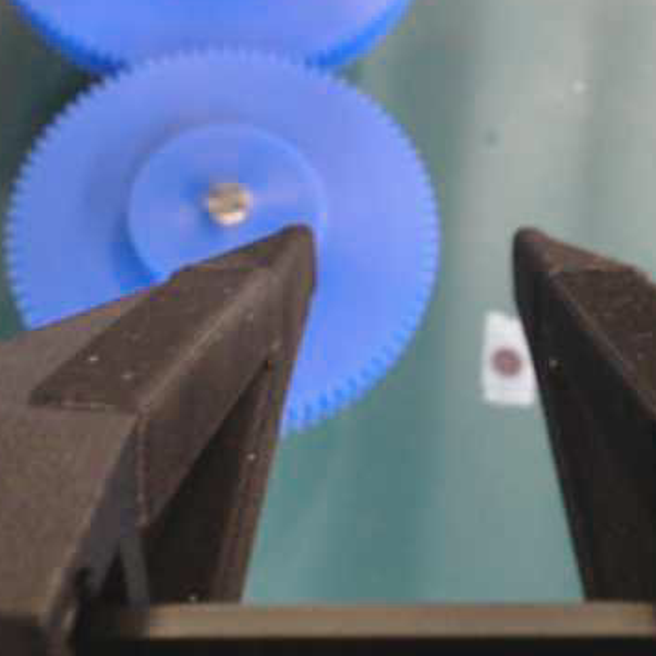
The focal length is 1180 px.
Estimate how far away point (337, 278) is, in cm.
34.1
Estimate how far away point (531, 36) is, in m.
0.473
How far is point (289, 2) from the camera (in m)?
0.399
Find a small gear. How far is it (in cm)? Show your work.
Location: (366, 213)
Endpoints: (33, 145), (427, 299)
Apparent span = √((427 - 33)² + (299 - 145)²) = 423 px
Actual span ≈ 12.6 cm
Distance = focal length × actual span / apparent span = 1180 × 12.6 / 423 = 35.1 cm
